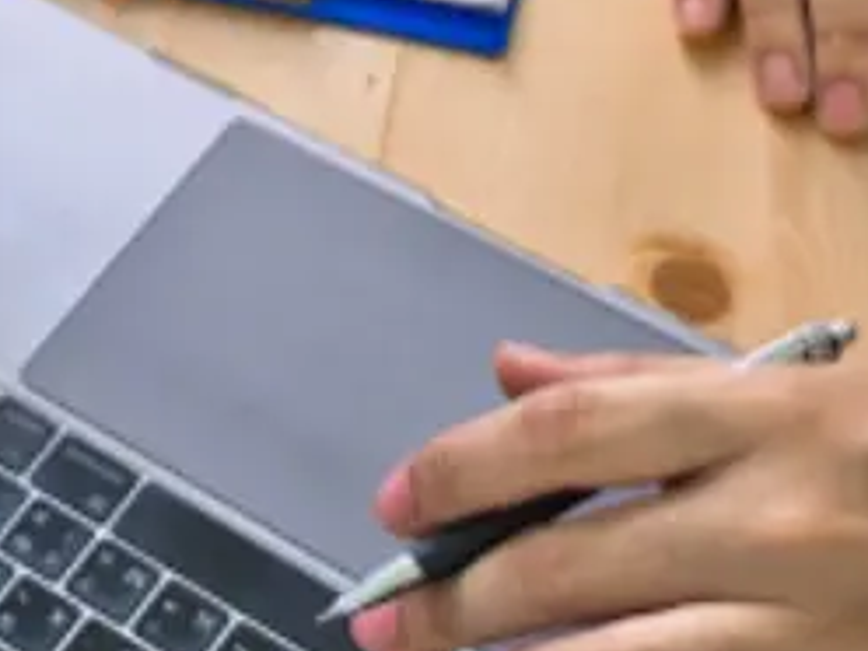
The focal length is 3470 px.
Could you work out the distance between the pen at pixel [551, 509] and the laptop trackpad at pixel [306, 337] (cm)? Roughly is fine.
Around 8 centimetres.
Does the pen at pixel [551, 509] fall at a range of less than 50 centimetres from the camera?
Nope.
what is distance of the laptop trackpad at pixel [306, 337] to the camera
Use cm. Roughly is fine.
Around 81 centimetres.
